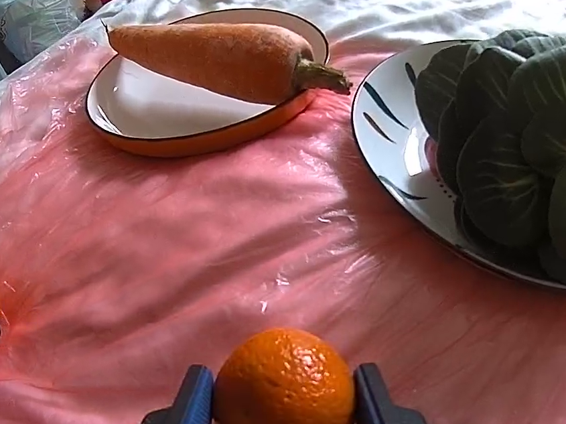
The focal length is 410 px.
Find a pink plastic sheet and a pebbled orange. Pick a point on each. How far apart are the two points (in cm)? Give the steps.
Pink plastic sheet: at (174, 248), depth ≈ 18.4 cm
Pebbled orange: at (285, 400), depth ≈ 9.9 cm
Offset in the image plane ≈ 6.5 cm
Depth offset = 18.4 − 9.9 = 8.5 cm
Straight-line distance = √(offset in the image plane² + depth offset²) = √(6.5² + 8.5²) = 10.7 cm
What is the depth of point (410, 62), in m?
0.23
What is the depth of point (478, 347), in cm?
14.1
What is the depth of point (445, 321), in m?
0.15
